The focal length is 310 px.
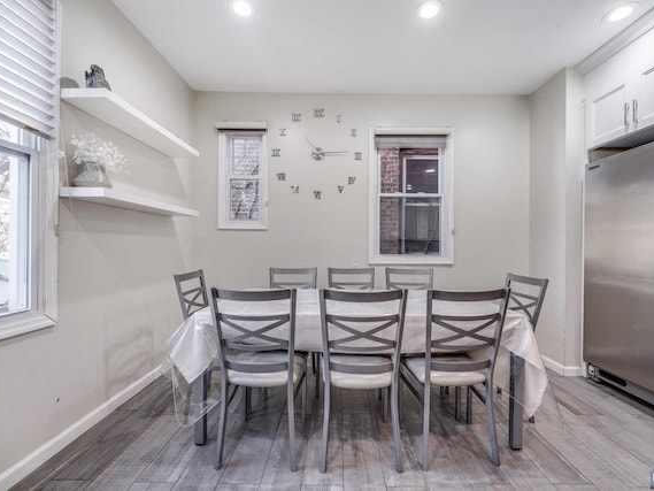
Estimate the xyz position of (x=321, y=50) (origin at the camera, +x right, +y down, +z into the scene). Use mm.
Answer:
(-45, -1647, 2580)

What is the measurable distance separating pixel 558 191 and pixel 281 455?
3.16m

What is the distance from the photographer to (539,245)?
10.1 ft

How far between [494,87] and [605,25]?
967 mm

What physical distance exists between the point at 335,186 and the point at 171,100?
5.74 ft

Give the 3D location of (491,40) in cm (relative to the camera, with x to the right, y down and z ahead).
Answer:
(132, -164, 241)

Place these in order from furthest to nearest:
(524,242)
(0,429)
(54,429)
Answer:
(524,242) > (54,429) > (0,429)

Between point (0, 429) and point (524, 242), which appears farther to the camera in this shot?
point (524, 242)

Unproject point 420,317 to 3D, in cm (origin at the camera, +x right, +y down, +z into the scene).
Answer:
(53, 41, 173)

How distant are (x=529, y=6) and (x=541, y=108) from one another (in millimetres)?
1321

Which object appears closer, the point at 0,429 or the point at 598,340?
the point at 0,429

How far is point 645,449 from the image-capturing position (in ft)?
5.63

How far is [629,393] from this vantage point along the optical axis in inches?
91.5

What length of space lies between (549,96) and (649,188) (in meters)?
1.40

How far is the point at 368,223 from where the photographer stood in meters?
3.31

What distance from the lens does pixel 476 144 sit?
10.8 feet

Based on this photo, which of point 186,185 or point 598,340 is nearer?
point 598,340

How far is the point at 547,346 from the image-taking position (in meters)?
2.91

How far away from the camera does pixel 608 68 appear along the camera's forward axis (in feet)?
8.05

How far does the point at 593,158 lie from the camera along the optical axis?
8.67 ft

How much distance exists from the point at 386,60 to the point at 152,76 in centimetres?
201

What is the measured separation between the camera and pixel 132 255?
2373 millimetres

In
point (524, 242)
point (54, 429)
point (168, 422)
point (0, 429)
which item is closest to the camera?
point (0, 429)
